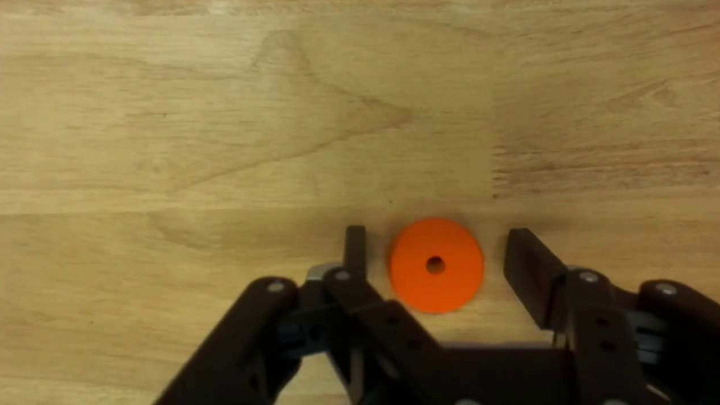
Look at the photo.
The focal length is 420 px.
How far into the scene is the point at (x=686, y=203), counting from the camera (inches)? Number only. 6.7
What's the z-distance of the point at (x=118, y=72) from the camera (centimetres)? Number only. 16.4
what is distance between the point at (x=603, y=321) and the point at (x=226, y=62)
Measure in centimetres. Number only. 15.2
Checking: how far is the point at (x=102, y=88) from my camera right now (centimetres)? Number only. 16.4
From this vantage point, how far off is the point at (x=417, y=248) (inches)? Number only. 6.3
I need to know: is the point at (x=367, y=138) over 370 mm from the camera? no
